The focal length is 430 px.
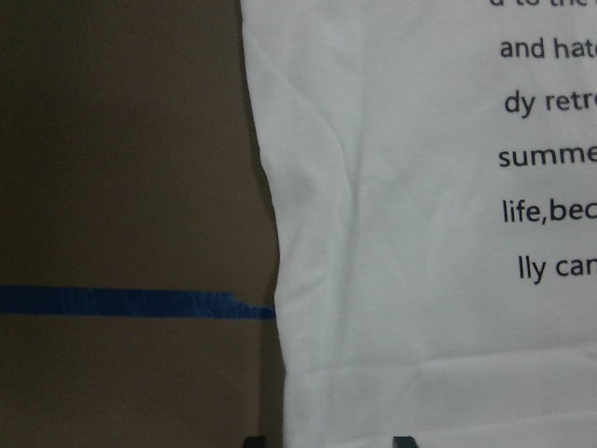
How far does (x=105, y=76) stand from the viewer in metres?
0.162

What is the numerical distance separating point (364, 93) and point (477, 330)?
102 mm

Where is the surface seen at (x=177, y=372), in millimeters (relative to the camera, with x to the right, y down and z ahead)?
(-44, 53, 157)

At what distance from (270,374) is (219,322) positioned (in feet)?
0.089

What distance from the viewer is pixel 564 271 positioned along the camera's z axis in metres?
0.172

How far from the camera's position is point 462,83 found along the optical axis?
0.171 m

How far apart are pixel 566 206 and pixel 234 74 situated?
0.463 feet

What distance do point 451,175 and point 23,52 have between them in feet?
0.548

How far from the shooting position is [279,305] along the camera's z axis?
161mm

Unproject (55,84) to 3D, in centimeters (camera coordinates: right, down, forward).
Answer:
(-9.0, -5.2, 16.0)

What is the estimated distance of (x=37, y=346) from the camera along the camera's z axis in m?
0.153

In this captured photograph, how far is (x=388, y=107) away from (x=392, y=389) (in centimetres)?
10.8

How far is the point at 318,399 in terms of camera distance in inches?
6.28

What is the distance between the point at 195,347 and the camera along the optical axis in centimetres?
15.9

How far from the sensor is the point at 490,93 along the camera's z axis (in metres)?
0.172

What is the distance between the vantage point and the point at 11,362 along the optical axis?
15.2cm

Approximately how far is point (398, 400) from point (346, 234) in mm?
66

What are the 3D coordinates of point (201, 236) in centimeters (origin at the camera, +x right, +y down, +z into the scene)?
(-3.6, 0.4, 16.1)
